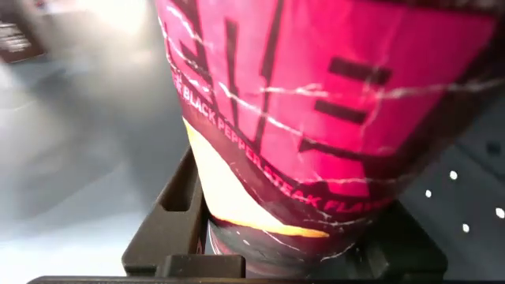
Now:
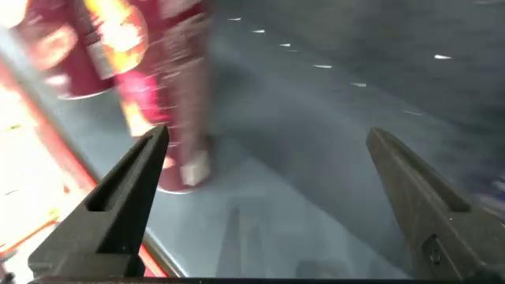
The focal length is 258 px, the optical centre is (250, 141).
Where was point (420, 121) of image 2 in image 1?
out of view
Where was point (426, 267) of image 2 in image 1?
on the gripper
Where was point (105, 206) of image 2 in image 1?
on the gripper
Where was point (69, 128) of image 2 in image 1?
out of view
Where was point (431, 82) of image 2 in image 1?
out of view
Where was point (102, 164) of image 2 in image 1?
out of view
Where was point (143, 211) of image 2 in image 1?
on the gripper
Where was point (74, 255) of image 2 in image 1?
on the gripper
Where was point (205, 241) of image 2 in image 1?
out of view
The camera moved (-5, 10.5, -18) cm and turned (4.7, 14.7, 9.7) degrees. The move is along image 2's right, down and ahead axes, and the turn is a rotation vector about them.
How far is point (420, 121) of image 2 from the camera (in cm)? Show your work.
In image 1: out of view, so can't triangulate
Depth by eye ≈ 32.6 cm
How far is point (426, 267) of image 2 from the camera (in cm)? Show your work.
In image 1: it moves with the camera, so can't triangulate
Depth by eye ≈ 8.1 cm
